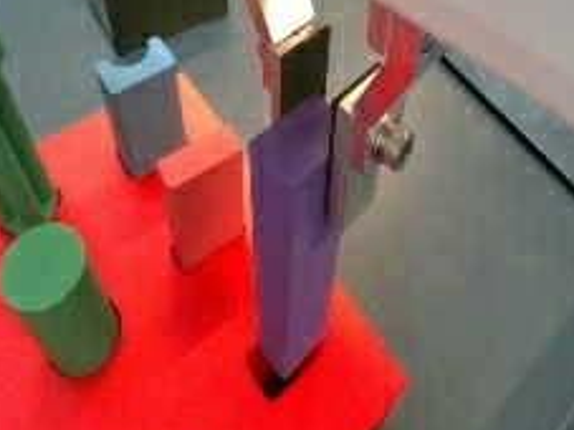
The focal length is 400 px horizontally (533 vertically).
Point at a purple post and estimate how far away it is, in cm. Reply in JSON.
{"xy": [294, 246], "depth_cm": 14.3}
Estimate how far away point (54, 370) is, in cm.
19.0
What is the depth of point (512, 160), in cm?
36.0
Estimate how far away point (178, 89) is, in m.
0.23
